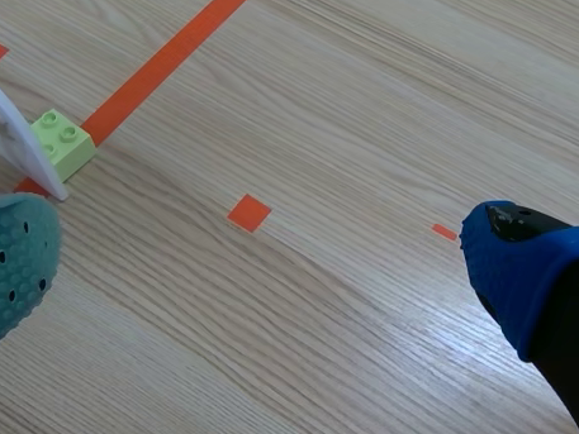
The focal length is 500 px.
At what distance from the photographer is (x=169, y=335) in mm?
267

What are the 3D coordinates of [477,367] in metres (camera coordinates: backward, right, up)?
(-0.270, 0.103, -0.083)

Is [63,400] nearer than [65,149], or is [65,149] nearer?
[63,400]

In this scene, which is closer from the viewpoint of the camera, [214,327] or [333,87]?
[214,327]

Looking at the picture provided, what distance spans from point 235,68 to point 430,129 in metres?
0.141

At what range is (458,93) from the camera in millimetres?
347

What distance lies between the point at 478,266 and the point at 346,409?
0.595 ft

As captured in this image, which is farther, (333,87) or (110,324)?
(333,87)

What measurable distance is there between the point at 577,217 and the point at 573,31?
169mm

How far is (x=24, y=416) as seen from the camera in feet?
0.812

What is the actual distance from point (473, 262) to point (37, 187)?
27.0cm

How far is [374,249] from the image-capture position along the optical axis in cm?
29.5

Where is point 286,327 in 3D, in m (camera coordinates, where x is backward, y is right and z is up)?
(-0.273, -0.001, -0.060)

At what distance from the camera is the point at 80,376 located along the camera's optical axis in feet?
0.841

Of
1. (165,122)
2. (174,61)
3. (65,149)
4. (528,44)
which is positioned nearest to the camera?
(65,149)

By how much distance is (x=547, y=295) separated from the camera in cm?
8.3

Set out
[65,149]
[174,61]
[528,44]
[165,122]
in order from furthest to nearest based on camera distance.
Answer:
[528,44] → [174,61] → [165,122] → [65,149]

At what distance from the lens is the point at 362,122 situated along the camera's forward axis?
33.2cm

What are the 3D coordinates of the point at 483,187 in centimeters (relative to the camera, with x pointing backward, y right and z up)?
(-31.6, 12.5, 1.9)

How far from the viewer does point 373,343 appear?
272 millimetres

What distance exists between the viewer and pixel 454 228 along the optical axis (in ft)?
0.995

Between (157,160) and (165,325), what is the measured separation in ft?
0.340

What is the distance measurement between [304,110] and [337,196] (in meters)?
0.067
